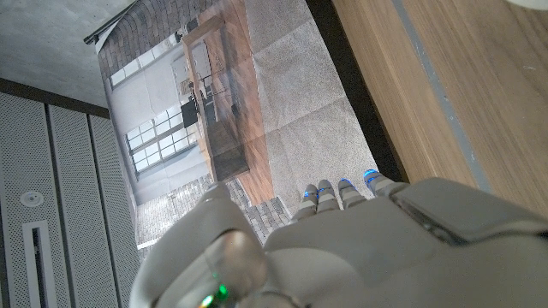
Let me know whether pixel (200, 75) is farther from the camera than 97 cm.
nope
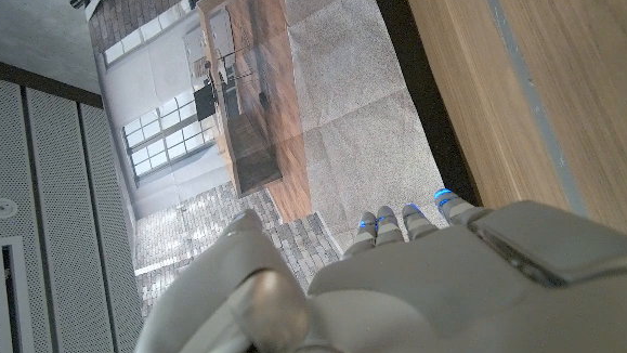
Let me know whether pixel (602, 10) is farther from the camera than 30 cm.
nope
